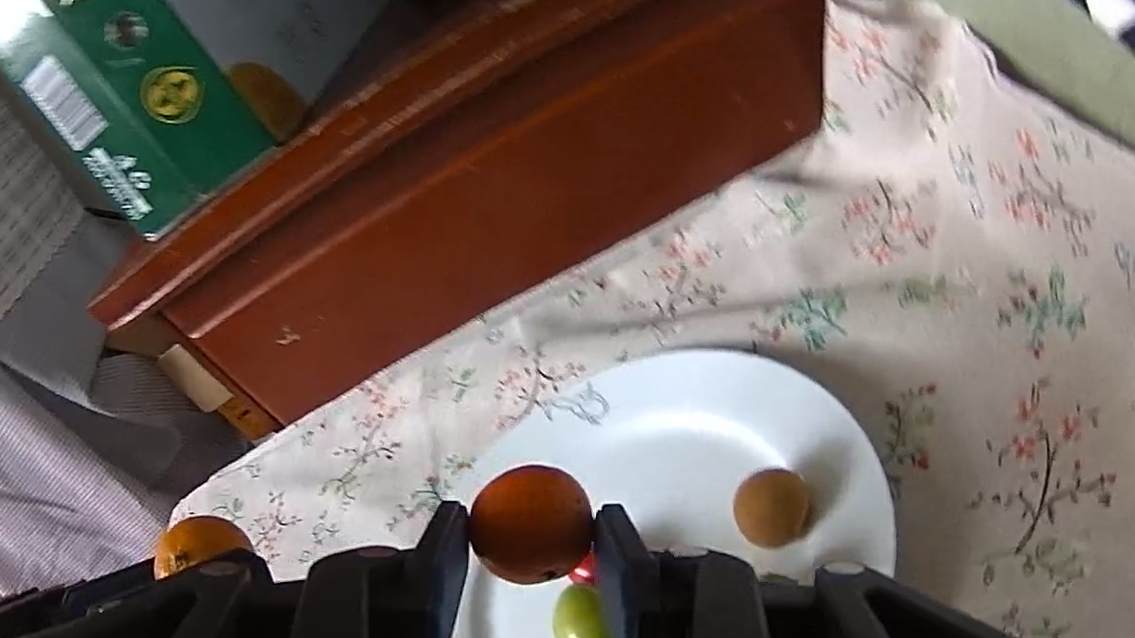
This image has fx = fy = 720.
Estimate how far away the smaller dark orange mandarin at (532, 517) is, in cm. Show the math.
Real size ~ 2.4 cm
Endpoints: (532, 465), (532, 583)
Size in the image = 583 - 465 = 118 px
Distance = focal length * real size / size in the image = 720 * 2.4 / 118 = 14.6 cm
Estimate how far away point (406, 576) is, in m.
0.103
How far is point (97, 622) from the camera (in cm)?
7.1
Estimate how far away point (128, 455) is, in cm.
58.6
